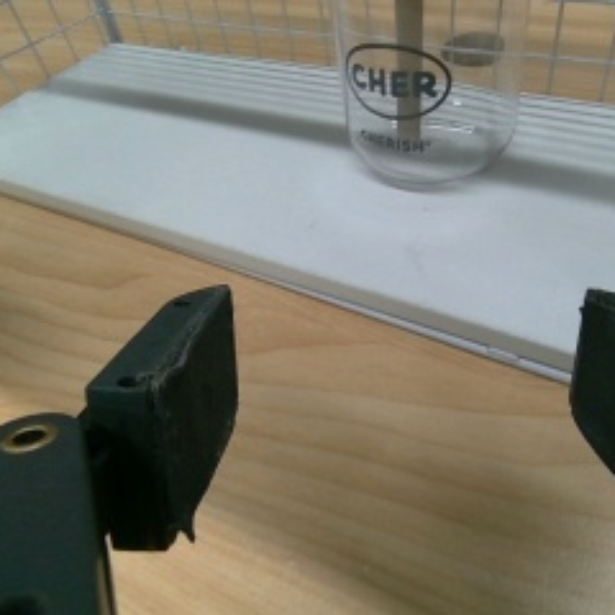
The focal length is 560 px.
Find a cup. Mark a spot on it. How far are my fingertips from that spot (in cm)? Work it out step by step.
Where the fingertips would meet: at (404, 339), depth ≈ 11.2 cm
Cup: at (431, 52), depth ≈ 18.4 cm
Ahead = object depth − fingertip depth = 18.4 − 11.2 = 7.2 cm
Right of the fingertips ≈ 1.5 cm
Down from the fingertips ≈ -9.1 cm
Straight-line distance = √(ahead² + right² + down²) = √(7.2² + 1.5² + (-9.1)²) = 11.7 cm
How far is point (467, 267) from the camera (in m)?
0.198
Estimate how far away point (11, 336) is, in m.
0.224
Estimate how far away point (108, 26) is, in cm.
39.3
